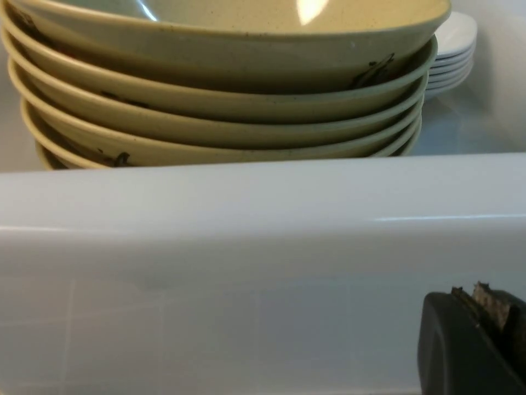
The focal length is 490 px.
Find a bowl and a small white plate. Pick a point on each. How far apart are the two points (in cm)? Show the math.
Bowl: at (235, 45), depth ≈ 16.4 cm
Small white plate: at (457, 32), depth ≈ 45.2 cm
Difference across the image ≈ 20.5 cm
Depth difference = 45.2 − 16.4 = 28.8 cm
Distance = √(difference across the image² + depth difference²) = √(20.5² + 28.8²) = 35.4 cm
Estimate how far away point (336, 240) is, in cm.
11.1
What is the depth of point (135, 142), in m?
0.184
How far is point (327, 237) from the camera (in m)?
0.111
